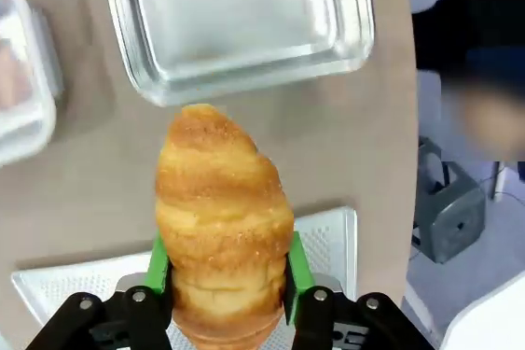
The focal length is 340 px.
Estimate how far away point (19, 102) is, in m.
0.256
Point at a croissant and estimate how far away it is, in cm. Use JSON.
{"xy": [222, 207], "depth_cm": 11.0}
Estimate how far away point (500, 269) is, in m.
1.735
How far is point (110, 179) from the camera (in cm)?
31.0
